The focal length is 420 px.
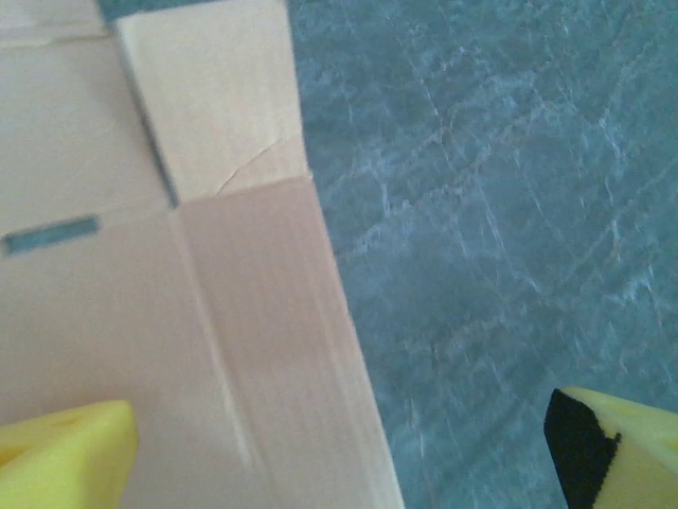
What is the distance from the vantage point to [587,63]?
0.174 m

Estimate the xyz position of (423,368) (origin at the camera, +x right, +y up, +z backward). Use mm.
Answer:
(30, -38, -141)

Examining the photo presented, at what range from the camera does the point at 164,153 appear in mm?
109

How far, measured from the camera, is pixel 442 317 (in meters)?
0.144

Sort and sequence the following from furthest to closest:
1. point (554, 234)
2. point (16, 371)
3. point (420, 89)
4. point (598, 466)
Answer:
point (554, 234) > point (420, 89) > point (16, 371) > point (598, 466)

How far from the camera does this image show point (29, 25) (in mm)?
98

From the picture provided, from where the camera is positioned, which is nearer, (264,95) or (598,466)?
(598,466)

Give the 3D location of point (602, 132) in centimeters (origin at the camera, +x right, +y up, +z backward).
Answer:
(11.6, 5.3, -17.8)

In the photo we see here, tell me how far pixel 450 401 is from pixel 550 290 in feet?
0.203

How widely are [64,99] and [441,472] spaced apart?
159 millimetres

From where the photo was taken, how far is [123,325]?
0.105m

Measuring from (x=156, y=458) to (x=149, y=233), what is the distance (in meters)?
0.059

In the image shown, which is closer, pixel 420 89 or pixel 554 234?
pixel 420 89

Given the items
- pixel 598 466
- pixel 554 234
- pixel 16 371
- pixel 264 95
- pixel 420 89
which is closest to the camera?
pixel 598 466

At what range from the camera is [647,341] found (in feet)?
0.623

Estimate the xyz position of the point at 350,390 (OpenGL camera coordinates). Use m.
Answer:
(0.005, -0.042, -0.130)

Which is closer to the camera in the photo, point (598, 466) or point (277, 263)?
point (598, 466)

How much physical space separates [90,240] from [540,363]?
0.161 meters

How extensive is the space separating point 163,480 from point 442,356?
0.093 m

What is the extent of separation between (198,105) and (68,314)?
0.063m

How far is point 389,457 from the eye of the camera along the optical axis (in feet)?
0.445

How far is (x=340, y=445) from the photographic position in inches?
5.08

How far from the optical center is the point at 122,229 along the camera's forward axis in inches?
4.14
